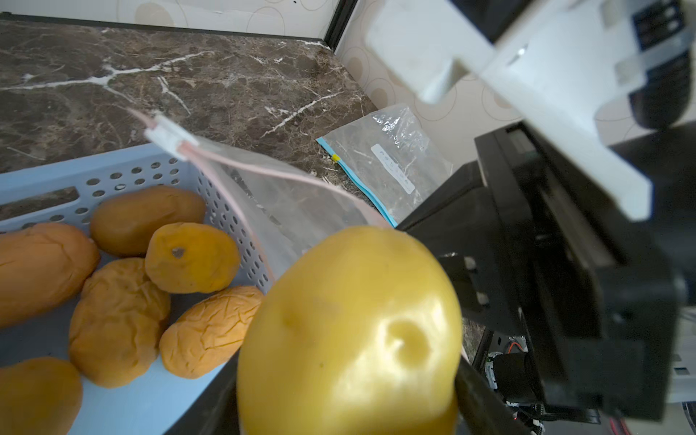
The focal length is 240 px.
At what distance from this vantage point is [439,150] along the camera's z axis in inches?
24.19

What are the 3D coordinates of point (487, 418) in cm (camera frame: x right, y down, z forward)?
(3.4, 4.5, 5.8)

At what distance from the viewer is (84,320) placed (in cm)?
17.4

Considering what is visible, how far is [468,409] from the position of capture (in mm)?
65

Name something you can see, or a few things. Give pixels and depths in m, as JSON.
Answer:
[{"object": "smooth yellow potato", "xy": [349, 332], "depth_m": 0.060}]

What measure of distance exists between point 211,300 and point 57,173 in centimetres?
13.9

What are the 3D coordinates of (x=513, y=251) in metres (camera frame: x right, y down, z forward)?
(0.059, 0.012, 0.086)

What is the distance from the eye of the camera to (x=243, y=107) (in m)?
0.404

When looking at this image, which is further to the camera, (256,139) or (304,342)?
(256,139)

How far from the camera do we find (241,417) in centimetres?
6.3

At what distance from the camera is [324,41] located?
66.4cm

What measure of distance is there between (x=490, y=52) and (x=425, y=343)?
0.070 metres

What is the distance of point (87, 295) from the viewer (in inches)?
7.16

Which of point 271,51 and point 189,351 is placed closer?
point 189,351

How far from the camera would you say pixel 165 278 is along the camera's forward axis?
0.185 meters

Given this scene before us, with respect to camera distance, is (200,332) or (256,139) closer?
(200,332)

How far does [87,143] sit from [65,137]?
0.017m

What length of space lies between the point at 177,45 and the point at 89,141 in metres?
0.219
